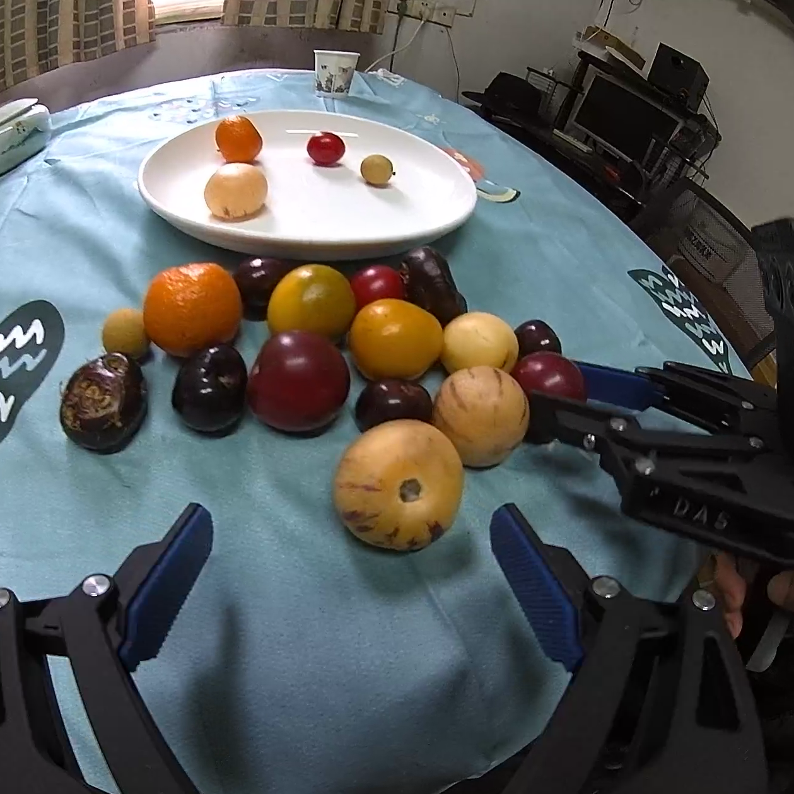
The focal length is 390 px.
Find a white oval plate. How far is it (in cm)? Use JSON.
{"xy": [320, 214], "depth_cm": 24.7}
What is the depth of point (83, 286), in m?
0.190
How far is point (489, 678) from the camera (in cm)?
10.8
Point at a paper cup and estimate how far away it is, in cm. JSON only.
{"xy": [334, 67], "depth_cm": 42.8}
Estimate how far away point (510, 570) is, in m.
0.097
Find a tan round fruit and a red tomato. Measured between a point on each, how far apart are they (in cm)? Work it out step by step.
Tan round fruit: at (397, 485), depth ≈ 12.1 cm
Red tomato: at (326, 149), depth ≈ 27.8 cm
Offset across the image ≈ 24.2 cm
Depth offset = 27.8 - 12.1 = 15.7 cm
Total distance = √(offset across the image² + depth offset²) = √(24.2² + 15.7²) = 28.8 cm
